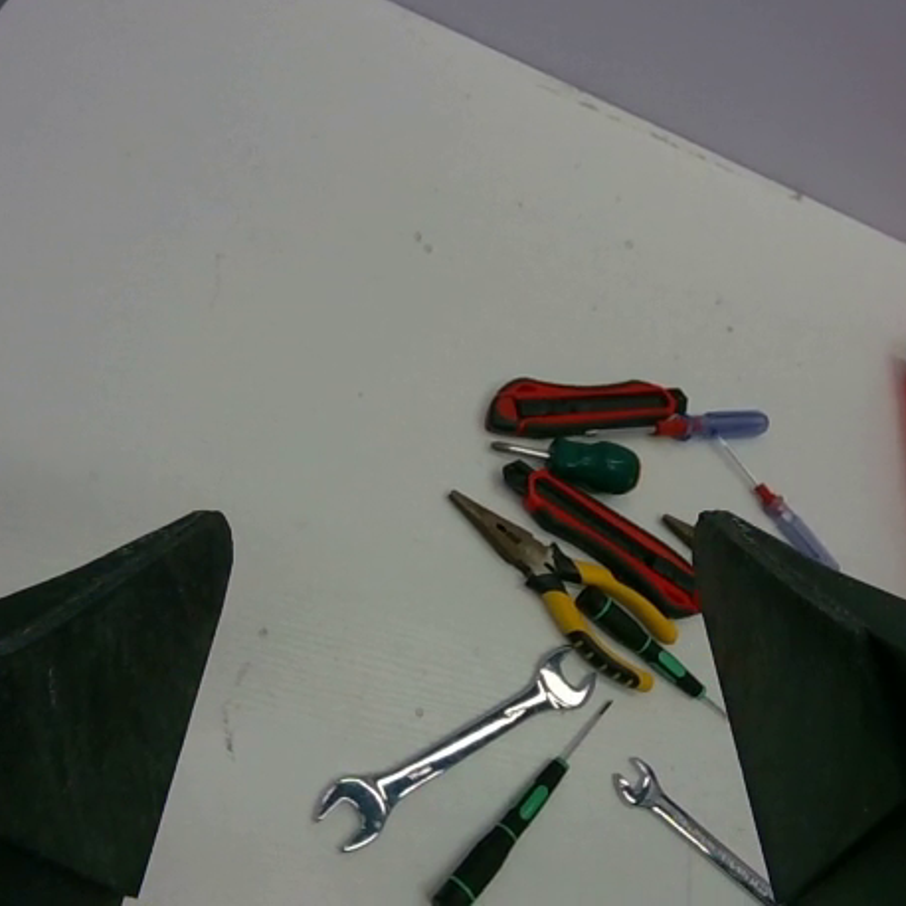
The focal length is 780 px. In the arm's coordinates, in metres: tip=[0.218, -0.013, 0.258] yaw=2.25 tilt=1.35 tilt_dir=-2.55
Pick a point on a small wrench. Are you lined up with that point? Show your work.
Small wrench: at (683, 823)
Going straight down, the gripper lands at: (273, 701)
Error right in the picture ≈ 0.234 m
Error up in the picture ≈ -0.056 m
Picture right, in the arm's axes = (cos(yaw), sin(yaw)) = (cos(2.25), sin(2.25)) = (-0.628, 0.778)
Picture up, in the arm's axes = (-sin(yaw), cos(yaw)) = (-0.778, -0.628)
Move = error right * picture right + error up * picture up = 0.234 * (-0.628, 0.778) + (-0.056) * (-0.778, -0.628) = (-0.103, 0.217) m
New position = tip + move = (0.218, -0.013) + (-0.103, 0.217) = (0.115, 0.204) m
Length of the move = sqrt((-0.103)^2 + 0.217^2) = 0.240 m
Lined up (within 0.02 m)? 0.240 >= 0.02, so no
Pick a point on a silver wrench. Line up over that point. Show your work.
Silver wrench: at (453, 748)
Going straight down, the gripper lands at: (273, 701)
Error right in the picture ≈ 0.095 m
Error up in the picture ≈ -0.020 m
Picture right, in the arm's axes = (cos(yaw), sin(yaw)) = (cos(2.25), sin(2.25)) = (-0.628, 0.778)
Picture up, in the arm's axes = (-sin(yaw), cos(yaw)) = (-0.778, -0.628)
Move = error right * picture right + error up * picture up = 0.095 * (-0.628, 0.778) + (-0.020) * (-0.778, -0.628) = (-0.044, 0.086) m
New position = tip + move = (0.218, -0.013) + (-0.044, 0.086) = (0.174, 0.073) m
Length of the move = sqrt((-0.044)^2 + 0.086^2) = 0.097 m
Lined up before the move (within 0.02 m)? 0.097 >= 0.02, so no
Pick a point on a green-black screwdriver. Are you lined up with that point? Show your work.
Green-black screwdriver: at (505, 843)
Going straight down, the gripper lands at: (273, 701)
Error right in the picture ≈ 0.120 m
Error up in the picture ≈ -0.065 m
Picture right, in the arm's axes = (cos(yaw), sin(yaw)) = (cos(2.25), sin(2.25)) = (-0.628, 0.778)
Picture up, in the arm's axes = (-sin(yaw), cos(yaw)) = (-0.778, -0.628)
Move = error right * picture right + error up * picture up = 0.120 * (-0.628, 0.778) + (-0.065) * (-0.778, -0.628) = (-0.025, 0.134) m
New position = tip + move = (0.218, -0.013) + (-0.025, 0.134) = (0.193, 0.121) m
Length of the move = sqrt((-0.025)^2 + 0.134^2) = 0.136 m
Lined up (within 0.02 m)? 0.136 >= 0.02, so no
